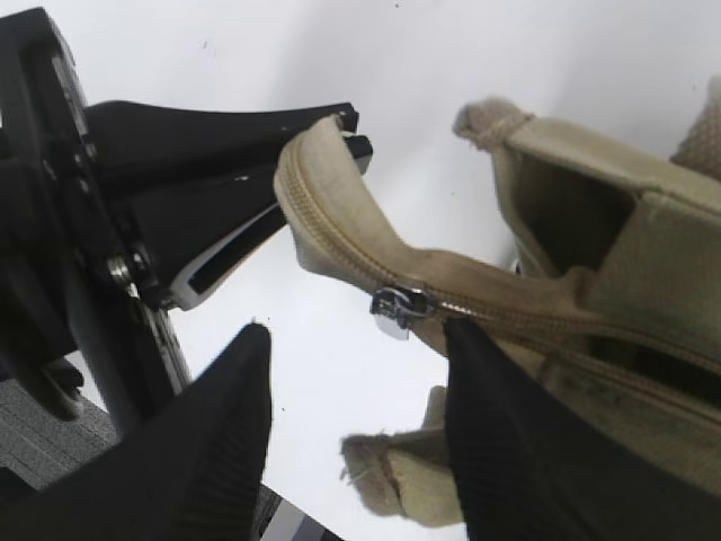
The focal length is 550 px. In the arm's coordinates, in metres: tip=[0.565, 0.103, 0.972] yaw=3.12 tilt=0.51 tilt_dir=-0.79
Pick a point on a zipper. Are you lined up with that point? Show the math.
Zipper: at (339, 241)
Where the gripper would land: (483, 268)
Gap right in the image ≈ -0.005 m
Gap up in the image ≈ 0.027 m
Image right, in the arm's axes = (cos(yaw), sin(yaw)) = (cos(3.12), sin(3.12)) = (-1.000, 0.022)
Image up, in the arm's axes = (-sin(yaw), cos(yaw)) = (-0.022, -1.000)
Move = gap right × image right + gap up × image up = -0.005 × (-1.000, 0.022) + 0.027 × (-0.022, -1.000) = (0.004, -0.027) m
Target = tip + move = (0.565, 0.103) + (0.004, -0.027) = (0.569, 0.076) m
Length of the move = √(0.004² + (-0.027)²) = 0.027 m
Lined up (within 0.02 m)? 0.027 ≥ 0.02, so no
